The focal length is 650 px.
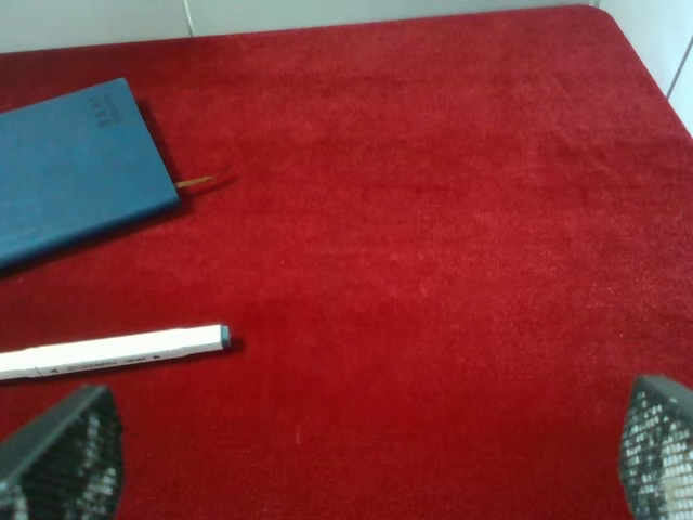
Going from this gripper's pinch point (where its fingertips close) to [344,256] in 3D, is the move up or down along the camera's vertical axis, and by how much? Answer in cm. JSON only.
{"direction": "up", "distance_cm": 3.6}

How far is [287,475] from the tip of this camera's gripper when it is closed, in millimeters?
266

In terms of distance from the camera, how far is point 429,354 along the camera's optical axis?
0.414 m

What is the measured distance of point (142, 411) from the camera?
1.295 feet

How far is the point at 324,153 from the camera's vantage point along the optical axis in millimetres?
541

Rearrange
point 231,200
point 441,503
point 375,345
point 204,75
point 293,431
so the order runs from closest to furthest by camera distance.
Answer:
point 441,503 < point 293,431 < point 375,345 < point 231,200 < point 204,75

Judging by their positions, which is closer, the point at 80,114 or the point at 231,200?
the point at 231,200

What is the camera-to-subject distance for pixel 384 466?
370 mm

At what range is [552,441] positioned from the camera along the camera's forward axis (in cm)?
37.7

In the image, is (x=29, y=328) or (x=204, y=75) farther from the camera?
(x=204, y=75)

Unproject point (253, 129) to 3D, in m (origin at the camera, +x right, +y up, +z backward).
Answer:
(-0.078, 0.116, -0.563)

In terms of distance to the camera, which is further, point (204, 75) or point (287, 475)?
point (204, 75)

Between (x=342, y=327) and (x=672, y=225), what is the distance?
0.837ft

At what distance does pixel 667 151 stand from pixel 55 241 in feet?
1.561

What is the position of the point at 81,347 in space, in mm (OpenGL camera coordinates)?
(-162, -51, -408)

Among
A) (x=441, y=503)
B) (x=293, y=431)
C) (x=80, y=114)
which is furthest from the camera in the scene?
(x=80, y=114)

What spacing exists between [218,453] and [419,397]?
0.403ft

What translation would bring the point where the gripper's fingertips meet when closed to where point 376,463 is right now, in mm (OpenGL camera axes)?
(14, -82, -252)

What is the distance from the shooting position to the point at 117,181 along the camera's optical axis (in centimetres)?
49.7

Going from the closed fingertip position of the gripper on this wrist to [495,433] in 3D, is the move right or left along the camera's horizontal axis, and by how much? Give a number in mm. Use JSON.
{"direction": "right", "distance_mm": 83}

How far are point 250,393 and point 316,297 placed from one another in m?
0.082

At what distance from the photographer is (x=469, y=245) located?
473 millimetres

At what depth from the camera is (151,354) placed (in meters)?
0.406

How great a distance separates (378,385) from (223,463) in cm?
10.2

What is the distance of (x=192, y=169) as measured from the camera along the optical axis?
1.740 ft

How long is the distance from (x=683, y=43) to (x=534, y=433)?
0.376 metres

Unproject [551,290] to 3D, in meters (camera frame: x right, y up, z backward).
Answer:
(0.141, -0.018, -0.445)
